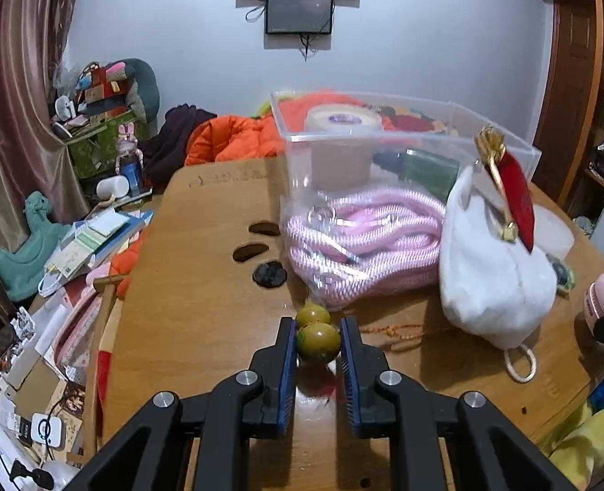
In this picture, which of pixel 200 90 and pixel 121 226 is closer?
pixel 121 226

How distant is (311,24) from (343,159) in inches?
65.69

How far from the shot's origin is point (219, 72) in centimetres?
146.9

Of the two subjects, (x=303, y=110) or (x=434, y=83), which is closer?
(x=303, y=110)

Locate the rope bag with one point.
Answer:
(360, 248)

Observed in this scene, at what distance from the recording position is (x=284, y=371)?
0.274 ft

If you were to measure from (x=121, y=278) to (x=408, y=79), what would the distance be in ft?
6.457

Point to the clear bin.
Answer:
(410, 144)

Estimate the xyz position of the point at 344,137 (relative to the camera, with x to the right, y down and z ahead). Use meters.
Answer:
(0.026, -0.069, 0.167)

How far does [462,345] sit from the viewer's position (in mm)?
132

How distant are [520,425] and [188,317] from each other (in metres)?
0.202

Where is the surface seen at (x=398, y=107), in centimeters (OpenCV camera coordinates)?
(11.9, -17.5, 30.2)

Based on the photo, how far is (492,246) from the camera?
12.6 centimetres

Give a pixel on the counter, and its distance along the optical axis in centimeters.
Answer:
[194, 288], 16.8 centimeters

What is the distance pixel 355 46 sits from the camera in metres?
1.414

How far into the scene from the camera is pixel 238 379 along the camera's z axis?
7.6 cm

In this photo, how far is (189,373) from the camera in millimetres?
124

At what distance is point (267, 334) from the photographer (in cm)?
14.3

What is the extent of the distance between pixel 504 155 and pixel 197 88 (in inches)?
73.51

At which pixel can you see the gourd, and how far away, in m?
(317, 342), 0.105 m

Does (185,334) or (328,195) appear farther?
(328,195)
